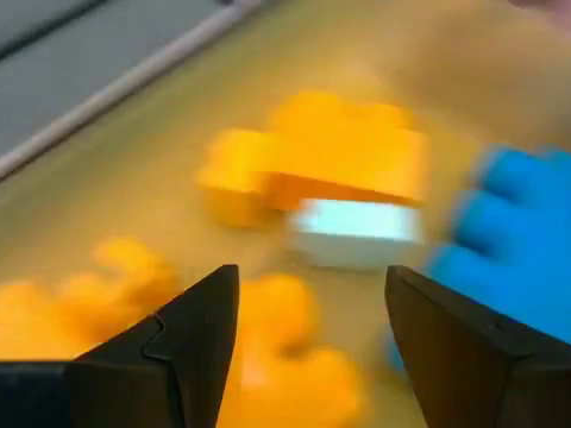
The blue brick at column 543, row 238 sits 0.102 m from the gripper's fingertips.
